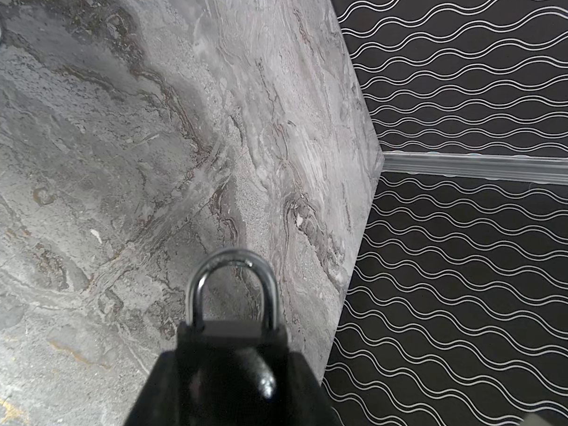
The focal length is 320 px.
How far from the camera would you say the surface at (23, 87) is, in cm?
17.8 centimetres
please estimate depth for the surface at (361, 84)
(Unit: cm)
70.4 centimetres
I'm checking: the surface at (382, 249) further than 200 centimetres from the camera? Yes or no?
No
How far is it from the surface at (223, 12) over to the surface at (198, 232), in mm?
222 millimetres
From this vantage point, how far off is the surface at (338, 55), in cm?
55.7 centimetres
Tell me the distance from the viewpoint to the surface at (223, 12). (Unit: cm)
31.7 centimetres
